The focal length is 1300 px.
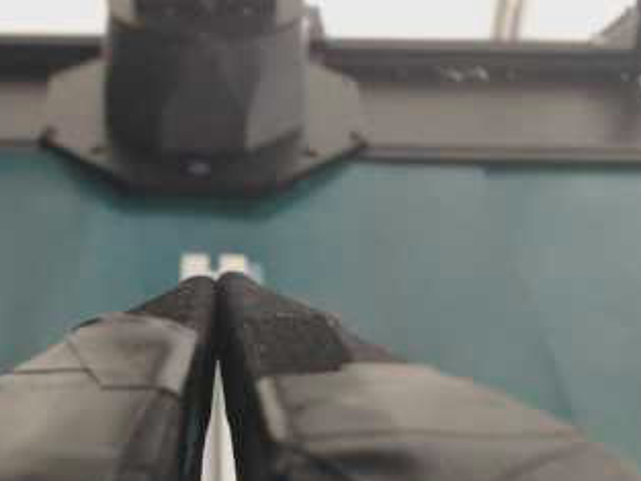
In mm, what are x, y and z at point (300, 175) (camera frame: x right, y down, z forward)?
(-12, -37, 744)

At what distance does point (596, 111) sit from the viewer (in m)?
0.90

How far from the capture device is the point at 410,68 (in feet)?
3.08

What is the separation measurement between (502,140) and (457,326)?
0.24m

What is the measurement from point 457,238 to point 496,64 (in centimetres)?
26.8

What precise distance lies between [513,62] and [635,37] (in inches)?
3.81

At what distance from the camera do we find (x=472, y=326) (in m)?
0.64

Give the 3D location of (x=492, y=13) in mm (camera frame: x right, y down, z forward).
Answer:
(195, -259, 1504)

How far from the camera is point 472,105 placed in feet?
2.94

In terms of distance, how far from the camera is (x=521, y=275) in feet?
2.26

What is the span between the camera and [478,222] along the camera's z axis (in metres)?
0.73

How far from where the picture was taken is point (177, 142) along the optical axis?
73.7 cm

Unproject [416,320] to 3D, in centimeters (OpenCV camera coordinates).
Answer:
(4.7, 3.9, 64.0)

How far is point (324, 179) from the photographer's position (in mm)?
765

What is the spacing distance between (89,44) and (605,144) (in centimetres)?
36.7

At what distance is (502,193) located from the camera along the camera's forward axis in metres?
0.77

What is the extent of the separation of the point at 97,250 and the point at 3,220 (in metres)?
0.06

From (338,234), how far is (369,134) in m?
0.15
